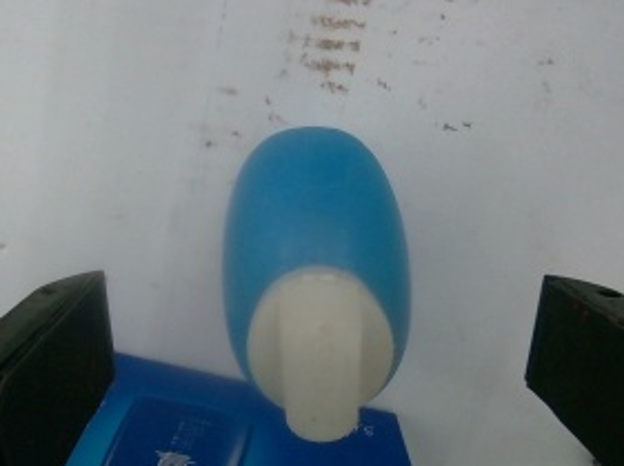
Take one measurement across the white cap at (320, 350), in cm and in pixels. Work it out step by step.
Physical span ≈ 3.2 cm
Opposite edges: (264, 394), (378, 305)
Apparent span = √((378 - 264)² + (394 - 305)²) = 145 px
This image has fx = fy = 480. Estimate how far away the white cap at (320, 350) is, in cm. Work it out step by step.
Depth = focal length × physical span / apparent span = 480 × 3.2 / 145 = 10.6 cm
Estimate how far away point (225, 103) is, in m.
0.277
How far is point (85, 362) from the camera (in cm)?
8.7
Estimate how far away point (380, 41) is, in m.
0.265
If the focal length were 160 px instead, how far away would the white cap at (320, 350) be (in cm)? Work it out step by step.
Depth = focal length × physical span / apparent span = 160 × 3.2 / 145 = 3.5 cm
